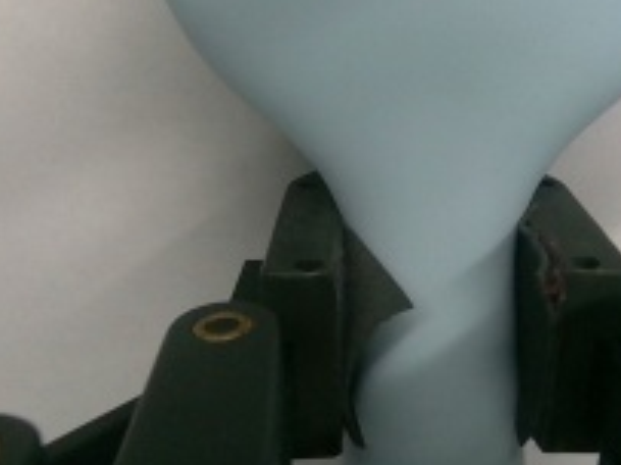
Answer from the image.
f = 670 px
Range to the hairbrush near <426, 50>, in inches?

3.0 in.

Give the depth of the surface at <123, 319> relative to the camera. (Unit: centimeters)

11.4 cm.

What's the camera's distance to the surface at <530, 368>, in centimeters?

8.1 cm.

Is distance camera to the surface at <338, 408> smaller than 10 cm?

Yes.

